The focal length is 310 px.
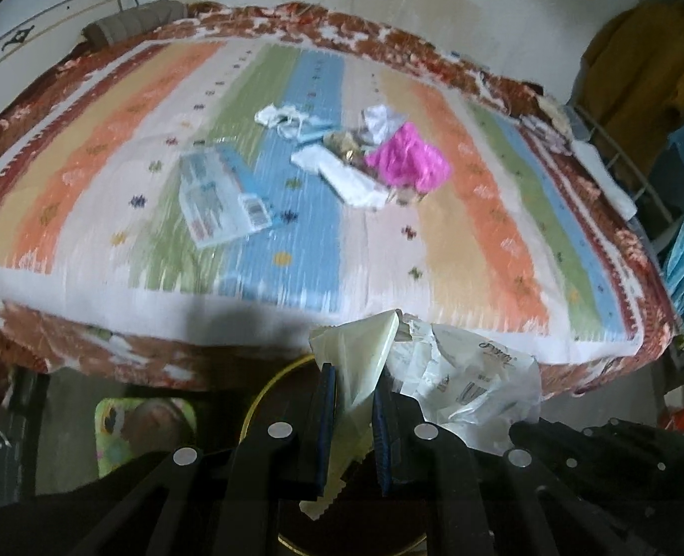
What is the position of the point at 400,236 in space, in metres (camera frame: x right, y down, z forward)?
(0.069, -0.051, 0.362)

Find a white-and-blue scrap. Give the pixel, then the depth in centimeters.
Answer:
[287, 117], 43.5 centimeters

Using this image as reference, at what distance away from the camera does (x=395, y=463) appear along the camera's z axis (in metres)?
0.07

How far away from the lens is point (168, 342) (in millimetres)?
281

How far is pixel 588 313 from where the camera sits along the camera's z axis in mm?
418

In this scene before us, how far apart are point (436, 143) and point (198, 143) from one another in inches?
17.15

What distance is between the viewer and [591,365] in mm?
441

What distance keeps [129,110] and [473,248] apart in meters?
0.62

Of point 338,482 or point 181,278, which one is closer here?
point 338,482

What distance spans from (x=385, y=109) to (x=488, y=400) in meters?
0.43

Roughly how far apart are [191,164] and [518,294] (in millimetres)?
473

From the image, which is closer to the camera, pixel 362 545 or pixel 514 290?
pixel 362 545

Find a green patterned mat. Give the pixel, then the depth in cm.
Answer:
(143, 426), 39.1 cm

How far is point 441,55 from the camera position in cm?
92.6

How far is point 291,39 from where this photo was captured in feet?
2.43

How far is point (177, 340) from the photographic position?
0.886 feet

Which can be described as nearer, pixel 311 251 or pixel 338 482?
pixel 338 482

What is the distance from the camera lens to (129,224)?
0.28 m

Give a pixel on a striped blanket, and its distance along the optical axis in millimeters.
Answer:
(472,249), 393 millimeters

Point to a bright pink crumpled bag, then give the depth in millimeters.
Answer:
(410, 159), 335 millimeters

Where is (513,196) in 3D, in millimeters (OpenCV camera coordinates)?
(343, -170, 537)

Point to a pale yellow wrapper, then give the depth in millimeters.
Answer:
(362,354), 110 millimeters
